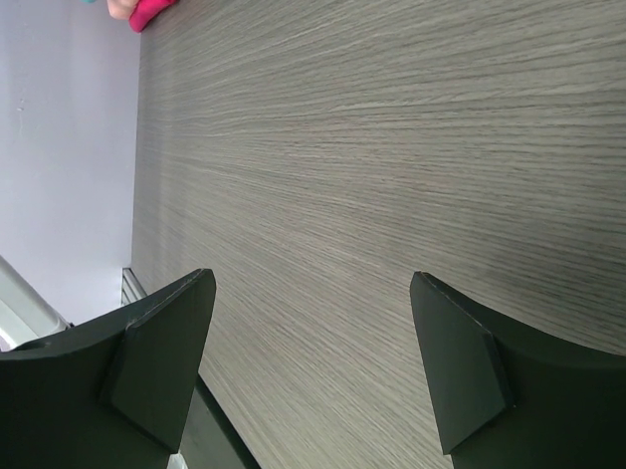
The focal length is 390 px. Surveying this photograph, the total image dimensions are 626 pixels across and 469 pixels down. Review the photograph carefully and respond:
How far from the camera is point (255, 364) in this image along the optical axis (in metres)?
0.32

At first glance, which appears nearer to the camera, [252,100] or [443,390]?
[443,390]

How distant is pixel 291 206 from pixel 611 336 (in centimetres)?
19.6

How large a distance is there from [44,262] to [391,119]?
0.75 metres

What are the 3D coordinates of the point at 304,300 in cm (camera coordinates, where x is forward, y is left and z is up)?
(26.1, 0.6, -4.4)

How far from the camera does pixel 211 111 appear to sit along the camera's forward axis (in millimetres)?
399

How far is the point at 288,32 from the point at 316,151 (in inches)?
3.87

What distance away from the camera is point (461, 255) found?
0.536ft

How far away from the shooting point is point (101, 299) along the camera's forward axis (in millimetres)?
784

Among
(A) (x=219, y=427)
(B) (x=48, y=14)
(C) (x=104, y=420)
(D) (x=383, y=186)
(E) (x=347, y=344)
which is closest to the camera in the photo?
(C) (x=104, y=420)

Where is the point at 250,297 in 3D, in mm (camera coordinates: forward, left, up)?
(327, 52, -52)

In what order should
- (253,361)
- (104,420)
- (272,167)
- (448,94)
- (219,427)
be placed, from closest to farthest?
(104,420) → (448,94) → (272,167) → (253,361) → (219,427)

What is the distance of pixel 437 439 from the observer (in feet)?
0.57

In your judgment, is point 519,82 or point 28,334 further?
point 28,334

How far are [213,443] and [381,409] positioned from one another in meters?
0.26

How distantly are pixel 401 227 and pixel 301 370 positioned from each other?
0.13m

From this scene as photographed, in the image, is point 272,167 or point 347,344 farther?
point 272,167

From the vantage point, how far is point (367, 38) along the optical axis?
209 mm

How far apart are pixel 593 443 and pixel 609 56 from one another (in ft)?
0.39

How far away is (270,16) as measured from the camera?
0.977 ft

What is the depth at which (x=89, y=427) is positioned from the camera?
0.235ft

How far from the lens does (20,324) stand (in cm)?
44.7

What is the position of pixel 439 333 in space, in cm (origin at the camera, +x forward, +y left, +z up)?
(11.7, -3.8, -3.0)
